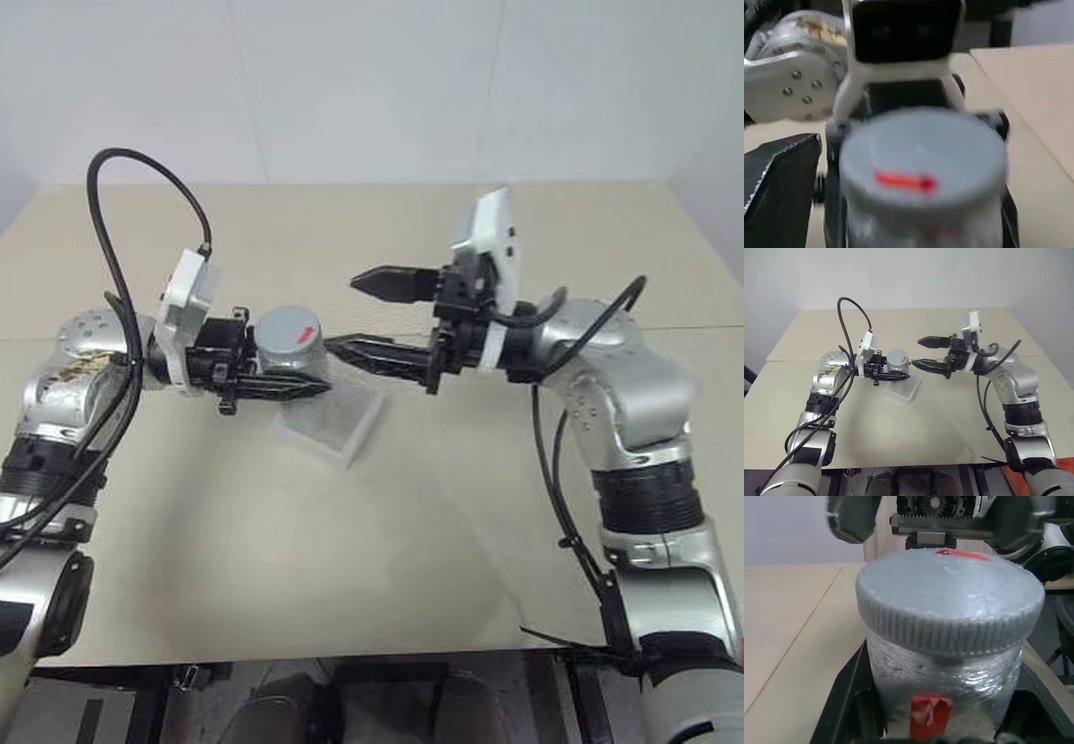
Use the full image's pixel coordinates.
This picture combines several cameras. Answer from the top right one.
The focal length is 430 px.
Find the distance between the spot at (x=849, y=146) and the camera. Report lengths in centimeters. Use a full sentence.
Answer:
The spot at (x=849, y=146) has a depth from the camera of 11.4 cm.
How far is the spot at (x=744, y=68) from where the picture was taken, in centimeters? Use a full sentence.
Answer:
From the viewpoint of this photo, the spot at (x=744, y=68) is 23.2 cm away.
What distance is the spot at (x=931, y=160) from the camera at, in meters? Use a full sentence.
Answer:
From the viewpoint of this photo, the spot at (x=931, y=160) is 0.104 m away.
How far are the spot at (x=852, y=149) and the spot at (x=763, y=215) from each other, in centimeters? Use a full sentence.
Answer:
The segment joining the spot at (x=852, y=149) and the spot at (x=763, y=215) has a length of 4.3 cm.
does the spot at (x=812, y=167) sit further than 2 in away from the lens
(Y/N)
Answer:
Y
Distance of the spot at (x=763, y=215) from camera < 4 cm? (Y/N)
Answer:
N
